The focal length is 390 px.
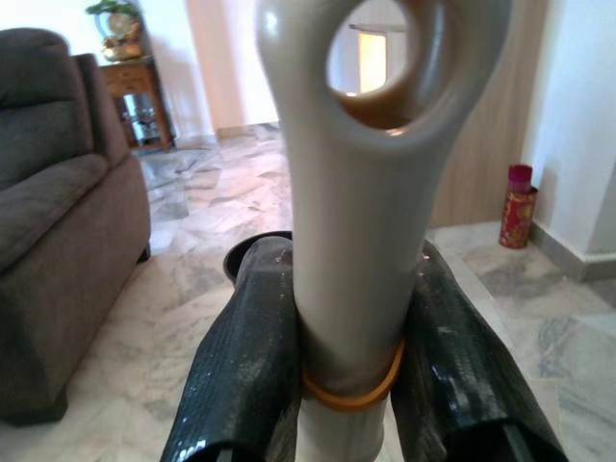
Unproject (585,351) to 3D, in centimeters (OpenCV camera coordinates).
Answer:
(75.6, 33.8, 108.8)

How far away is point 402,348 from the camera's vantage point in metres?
0.070

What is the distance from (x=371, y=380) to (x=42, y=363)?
1166 mm

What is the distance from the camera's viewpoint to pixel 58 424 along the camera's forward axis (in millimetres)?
1062

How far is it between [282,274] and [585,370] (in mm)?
1267

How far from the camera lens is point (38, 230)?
95.3cm

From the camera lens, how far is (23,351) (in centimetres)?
93.6

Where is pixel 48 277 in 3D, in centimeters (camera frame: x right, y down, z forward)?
(-65.4, 12.0, 97.4)

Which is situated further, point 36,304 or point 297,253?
point 36,304

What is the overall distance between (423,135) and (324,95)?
18mm

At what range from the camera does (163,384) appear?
1.147 meters

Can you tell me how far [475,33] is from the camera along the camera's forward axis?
0.063m

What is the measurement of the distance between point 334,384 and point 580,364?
1266 mm

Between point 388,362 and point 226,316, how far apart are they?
2.9cm

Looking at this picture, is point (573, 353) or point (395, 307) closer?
point (395, 307)

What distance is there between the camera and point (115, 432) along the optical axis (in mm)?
1025

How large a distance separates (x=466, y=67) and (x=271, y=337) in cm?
5.5

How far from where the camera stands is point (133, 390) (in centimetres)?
113.6

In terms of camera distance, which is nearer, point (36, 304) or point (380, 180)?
point (380, 180)

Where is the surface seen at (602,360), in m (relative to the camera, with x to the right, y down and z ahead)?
(0.781, 0.353, 1.062)

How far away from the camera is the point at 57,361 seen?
1007 mm
